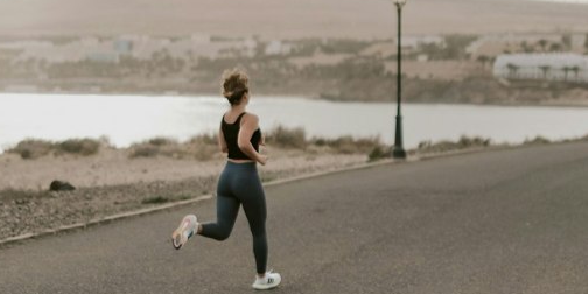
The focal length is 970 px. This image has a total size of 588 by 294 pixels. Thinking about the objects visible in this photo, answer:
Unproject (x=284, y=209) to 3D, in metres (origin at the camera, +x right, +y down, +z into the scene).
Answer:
(-0.14, 0.89, 13.87)

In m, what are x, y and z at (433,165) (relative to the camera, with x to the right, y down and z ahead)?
(3.22, 0.42, 22.50)

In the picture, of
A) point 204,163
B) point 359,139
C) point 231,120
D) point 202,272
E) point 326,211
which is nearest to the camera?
point 231,120

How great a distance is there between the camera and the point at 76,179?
26769mm

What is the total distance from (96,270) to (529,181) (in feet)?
34.9

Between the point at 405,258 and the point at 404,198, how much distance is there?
17.7 ft

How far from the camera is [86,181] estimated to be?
83.8ft

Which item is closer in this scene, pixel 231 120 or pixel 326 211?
pixel 231 120

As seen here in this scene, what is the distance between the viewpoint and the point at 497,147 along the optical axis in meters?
31.5

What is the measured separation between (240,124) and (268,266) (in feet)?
7.22

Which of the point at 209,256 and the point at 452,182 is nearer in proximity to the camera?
the point at 209,256

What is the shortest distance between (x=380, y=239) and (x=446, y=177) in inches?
319

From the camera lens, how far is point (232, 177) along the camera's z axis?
787 cm

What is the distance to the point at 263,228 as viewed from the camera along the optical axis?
817 centimetres

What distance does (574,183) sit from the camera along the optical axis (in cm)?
1740

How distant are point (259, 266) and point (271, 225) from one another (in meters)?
4.06

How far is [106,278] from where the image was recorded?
8851mm

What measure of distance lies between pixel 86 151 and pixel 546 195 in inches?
1016

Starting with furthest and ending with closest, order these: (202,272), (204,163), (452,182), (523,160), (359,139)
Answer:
1. (359,139)
2. (204,163)
3. (523,160)
4. (452,182)
5. (202,272)

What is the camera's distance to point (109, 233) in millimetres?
11720

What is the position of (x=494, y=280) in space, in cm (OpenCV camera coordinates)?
(180, 120, 874)

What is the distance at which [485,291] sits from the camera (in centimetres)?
830

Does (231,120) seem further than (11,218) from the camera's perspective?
No
